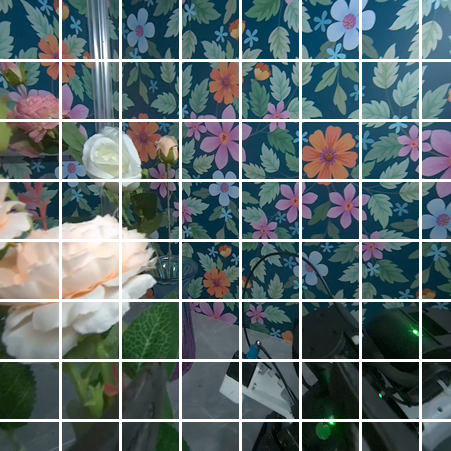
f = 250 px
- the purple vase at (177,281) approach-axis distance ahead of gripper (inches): 12.0
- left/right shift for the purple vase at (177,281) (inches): left by 5.0
